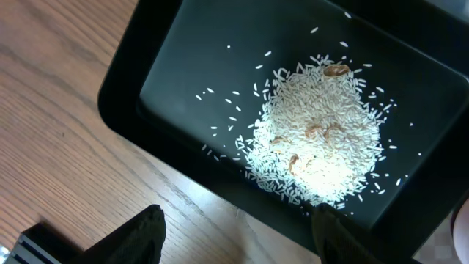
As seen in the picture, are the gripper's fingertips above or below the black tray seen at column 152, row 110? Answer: below
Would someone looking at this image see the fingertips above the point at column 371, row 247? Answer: yes
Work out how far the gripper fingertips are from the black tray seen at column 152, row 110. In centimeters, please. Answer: 16.3 centimeters
